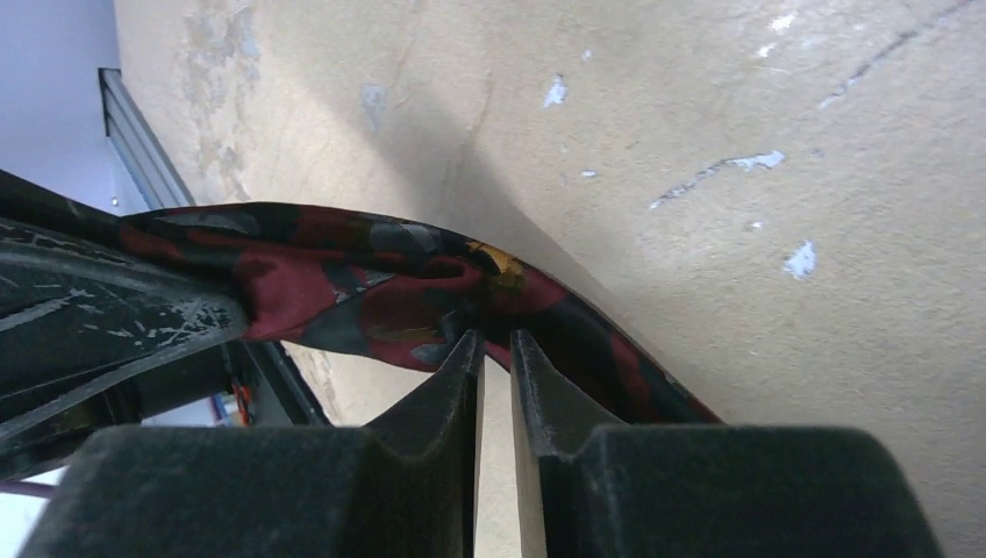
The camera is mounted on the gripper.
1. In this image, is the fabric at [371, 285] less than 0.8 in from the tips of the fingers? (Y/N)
N
